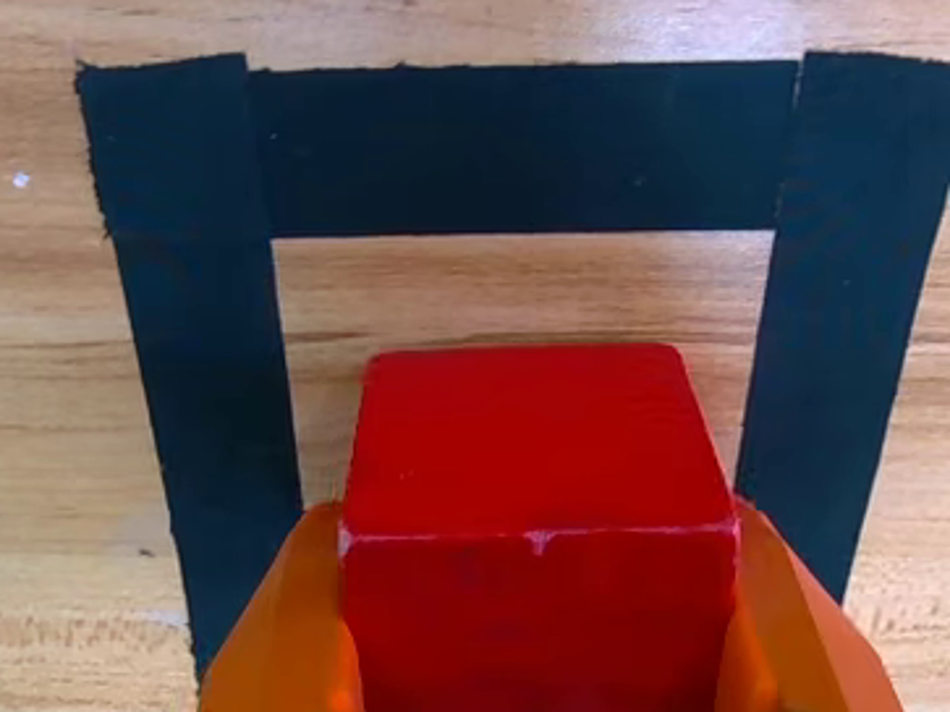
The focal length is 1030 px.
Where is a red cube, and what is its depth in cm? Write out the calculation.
Location: (543, 514)
Edge pixels: (344, 572), (737, 565)
Apparent span = sqrt((737 - 344)^2 + (572 - 565)^2) = 393 px
True span: about 4.0 cm
Depth = focal length * true span / apparent span = 1030 * 4.0 / 393 = 10.5 cm
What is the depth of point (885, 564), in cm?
15.4
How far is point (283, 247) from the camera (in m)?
0.13
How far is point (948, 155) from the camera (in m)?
0.12
